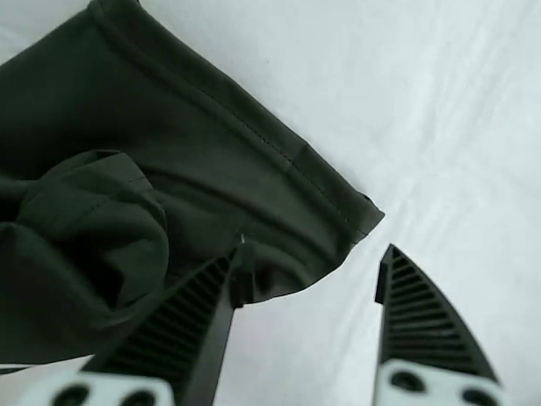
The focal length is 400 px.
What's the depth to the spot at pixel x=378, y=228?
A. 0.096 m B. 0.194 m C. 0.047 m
B.
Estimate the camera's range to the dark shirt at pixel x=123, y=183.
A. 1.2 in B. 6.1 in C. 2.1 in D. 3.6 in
B.
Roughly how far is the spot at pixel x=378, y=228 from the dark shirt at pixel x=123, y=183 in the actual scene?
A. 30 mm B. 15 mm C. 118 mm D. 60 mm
C.
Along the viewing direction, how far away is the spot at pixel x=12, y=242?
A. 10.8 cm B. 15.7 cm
B.
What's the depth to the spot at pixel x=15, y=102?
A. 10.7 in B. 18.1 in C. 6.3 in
C.
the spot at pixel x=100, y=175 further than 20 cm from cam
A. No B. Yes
A.
